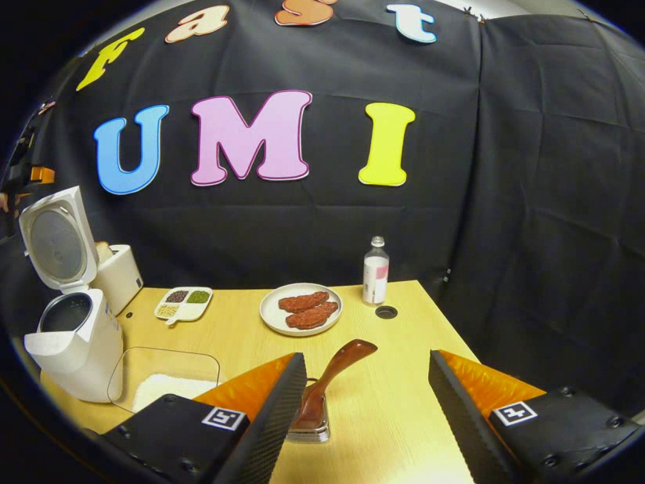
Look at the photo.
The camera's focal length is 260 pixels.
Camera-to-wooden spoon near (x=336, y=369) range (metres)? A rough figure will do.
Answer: 0.26 meters.
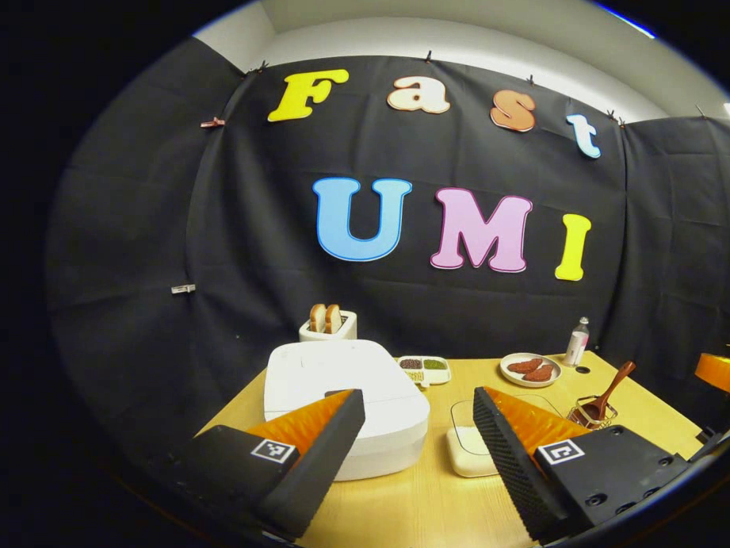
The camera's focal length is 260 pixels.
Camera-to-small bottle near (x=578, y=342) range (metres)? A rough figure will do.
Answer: 0.55 meters.
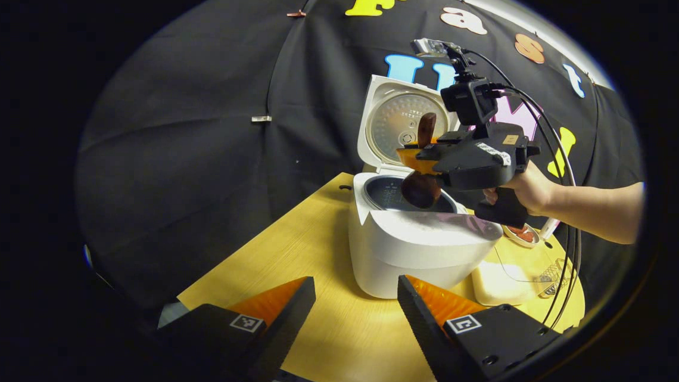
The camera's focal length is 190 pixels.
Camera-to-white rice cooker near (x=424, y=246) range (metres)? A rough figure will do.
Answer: 0.18 meters.
